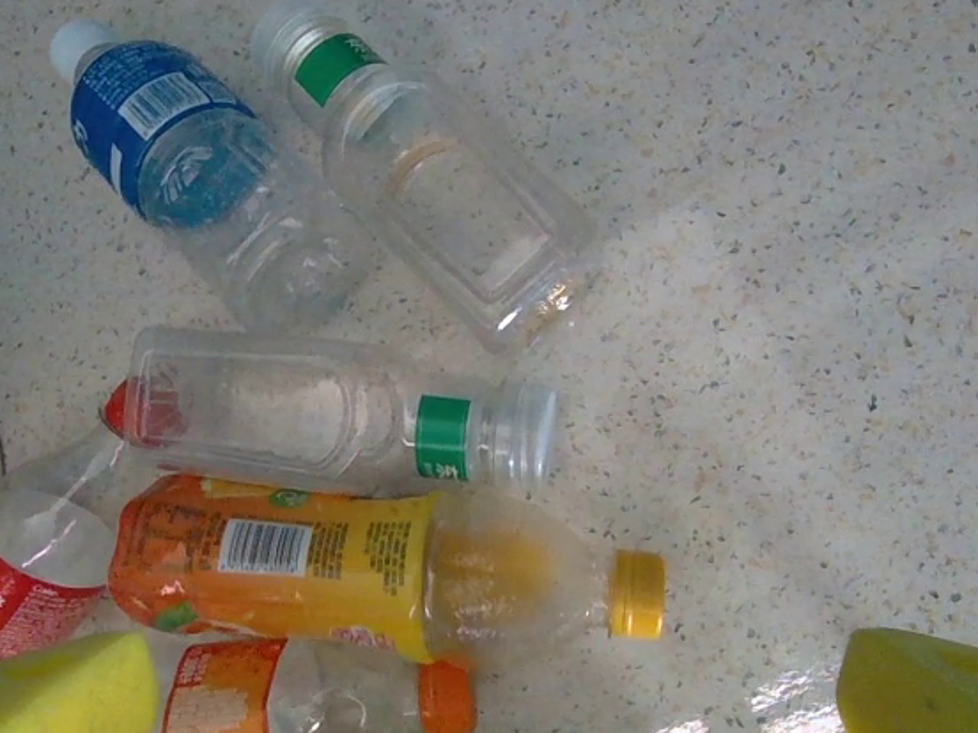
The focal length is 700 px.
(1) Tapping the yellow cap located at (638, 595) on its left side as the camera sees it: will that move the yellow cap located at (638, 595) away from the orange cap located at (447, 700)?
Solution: Yes
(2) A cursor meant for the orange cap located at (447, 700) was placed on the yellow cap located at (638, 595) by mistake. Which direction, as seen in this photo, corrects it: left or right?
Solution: Left
